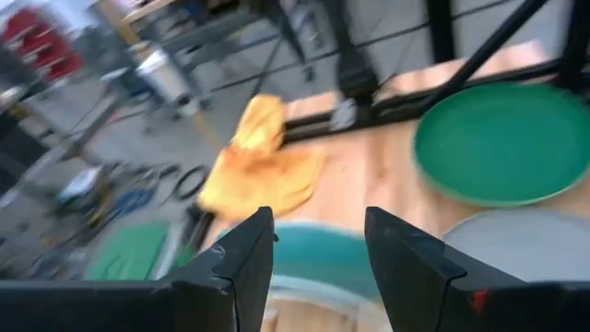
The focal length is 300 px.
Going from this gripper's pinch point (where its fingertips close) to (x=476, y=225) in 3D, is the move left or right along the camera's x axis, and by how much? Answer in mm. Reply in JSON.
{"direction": "right", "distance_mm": 253}

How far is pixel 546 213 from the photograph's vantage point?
1.367 feet

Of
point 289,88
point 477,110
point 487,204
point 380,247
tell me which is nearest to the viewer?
point 380,247

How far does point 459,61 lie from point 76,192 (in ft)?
10.408

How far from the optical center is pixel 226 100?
3.059 meters

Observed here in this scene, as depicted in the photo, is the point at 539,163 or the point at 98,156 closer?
the point at 539,163

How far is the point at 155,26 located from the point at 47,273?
2.153 m

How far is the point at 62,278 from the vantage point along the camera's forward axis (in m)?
2.250

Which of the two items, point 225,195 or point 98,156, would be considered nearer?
point 225,195

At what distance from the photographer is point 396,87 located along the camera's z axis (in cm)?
74.5

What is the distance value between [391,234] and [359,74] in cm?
54.5

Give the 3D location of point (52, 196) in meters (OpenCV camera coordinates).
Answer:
(-2.197, 0.250, 2.643)

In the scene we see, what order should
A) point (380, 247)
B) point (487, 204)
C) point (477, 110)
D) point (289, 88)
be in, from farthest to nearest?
point (289, 88) → point (477, 110) → point (487, 204) → point (380, 247)

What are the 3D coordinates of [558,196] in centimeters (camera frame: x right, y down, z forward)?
(38.2, 4.1, 43.2)

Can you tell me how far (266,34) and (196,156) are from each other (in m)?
1.222

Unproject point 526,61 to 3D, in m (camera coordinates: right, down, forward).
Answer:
(0.484, -0.227, 0.622)

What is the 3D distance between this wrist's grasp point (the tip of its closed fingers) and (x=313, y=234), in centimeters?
21.1

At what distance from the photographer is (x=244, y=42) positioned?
2.641 m

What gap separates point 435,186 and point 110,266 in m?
0.540

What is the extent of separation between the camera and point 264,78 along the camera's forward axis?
9.735ft

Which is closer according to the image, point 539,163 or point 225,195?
point 539,163

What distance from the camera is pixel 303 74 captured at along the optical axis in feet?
8.769

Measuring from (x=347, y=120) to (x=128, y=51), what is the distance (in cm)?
285.1

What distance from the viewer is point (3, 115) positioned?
208.8 centimetres

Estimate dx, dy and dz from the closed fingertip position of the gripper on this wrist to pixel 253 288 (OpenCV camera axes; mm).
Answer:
(-21, 10, -37)

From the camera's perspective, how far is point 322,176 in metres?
0.651

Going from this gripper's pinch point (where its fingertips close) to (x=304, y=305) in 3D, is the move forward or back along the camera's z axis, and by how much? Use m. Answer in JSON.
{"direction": "forward", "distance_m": 0.371}
